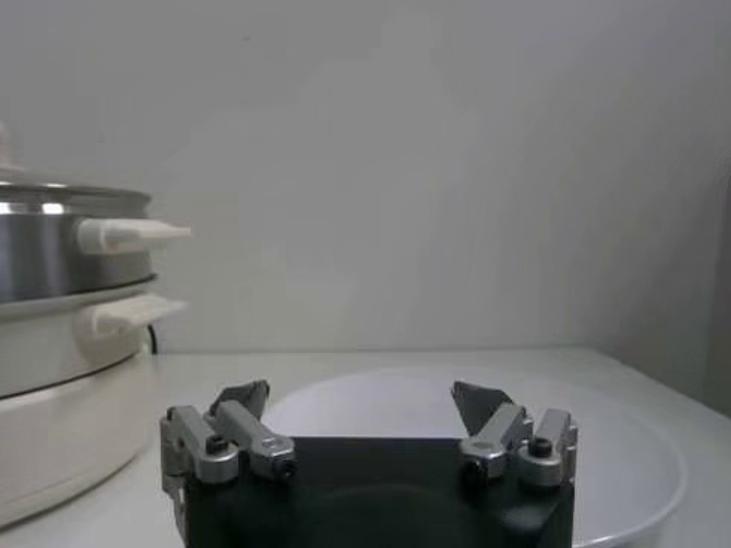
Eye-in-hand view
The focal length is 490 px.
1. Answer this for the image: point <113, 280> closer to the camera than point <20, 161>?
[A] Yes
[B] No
[A] Yes
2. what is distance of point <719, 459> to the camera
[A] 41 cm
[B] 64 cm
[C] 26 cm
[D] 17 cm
[A] 41 cm
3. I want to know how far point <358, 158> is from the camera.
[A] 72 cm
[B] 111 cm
[A] 72 cm
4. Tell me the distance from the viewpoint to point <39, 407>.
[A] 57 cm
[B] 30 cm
[B] 30 cm
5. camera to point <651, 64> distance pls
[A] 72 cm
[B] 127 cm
[A] 72 cm
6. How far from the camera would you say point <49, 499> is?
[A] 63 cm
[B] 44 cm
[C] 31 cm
[C] 31 cm
